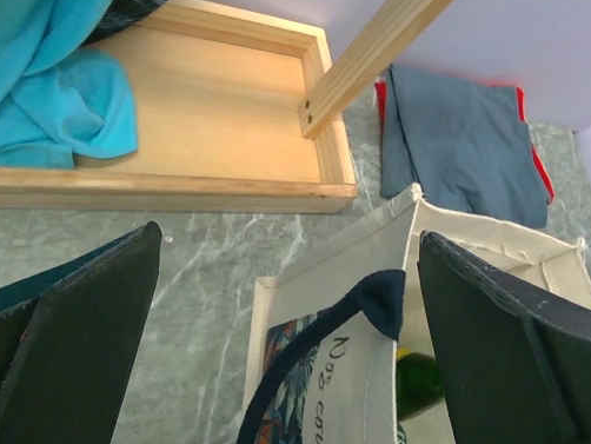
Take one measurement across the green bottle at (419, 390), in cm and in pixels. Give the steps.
Real span ≈ 4.8 cm
Edge pixels: (419, 353), (419, 413)
Apparent span = 413 − 353 = 60 px
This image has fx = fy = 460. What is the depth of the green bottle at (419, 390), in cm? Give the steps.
Distance = focal length × real span ÷ apparent span = 460 × 4.8 ÷ 60 = 36.8 cm
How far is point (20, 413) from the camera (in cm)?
7.9
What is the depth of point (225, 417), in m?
0.414
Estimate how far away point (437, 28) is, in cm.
62.4
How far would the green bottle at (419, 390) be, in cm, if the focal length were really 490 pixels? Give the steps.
Distance = focal length × real span ÷ apparent span = 490 × 4.8 ÷ 60 = 39.2 cm
